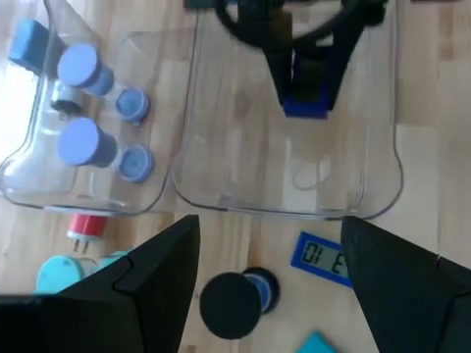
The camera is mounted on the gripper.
sideways move needed to align with the black-capped short cylinder at 230,304 in millimetres?
Left: 17 mm.
Depth to the black-capped short cylinder at 230,304, please. Give it in millimetres.
228 mm.
Work out whether, in its camera frame, the gripper shifts up or down to point straight at the black-capped short cylinder at 230,304.
Down.
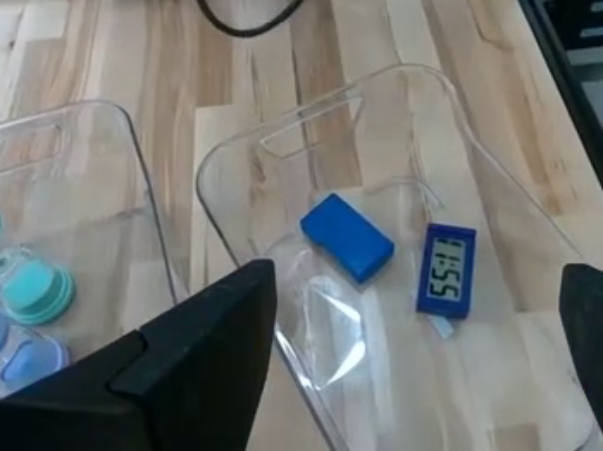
sideways move needed to align with the blue block at 345,236 in millimetres?
Left: 26 mm.
Depth to the blue block at 345,236, please. Give it in millimetres.
392 mm.
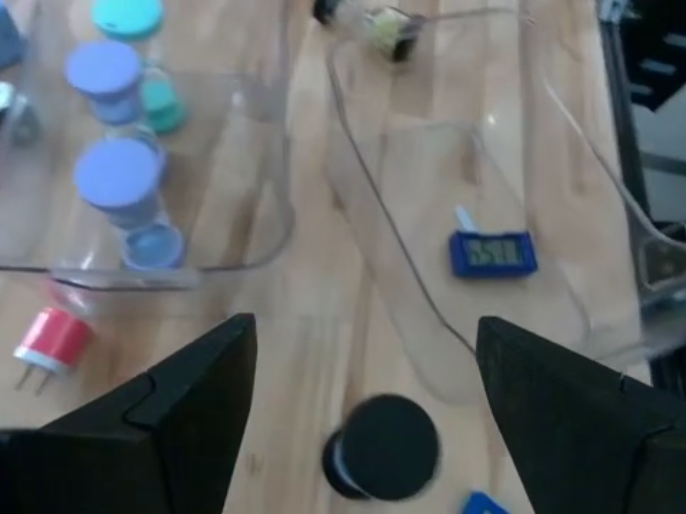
sideways move needed to align with the red plug at 52,343 in millimetres?
Left: 176 mm.
Depth to the black short cylinder at 383,446, please. Give it in millimetres.
208 mm.
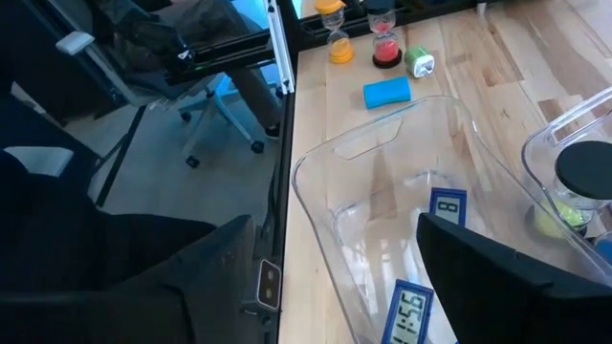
Depth to the orange cylinder at 330,20, please. Give it in millimetres.
468 mm.
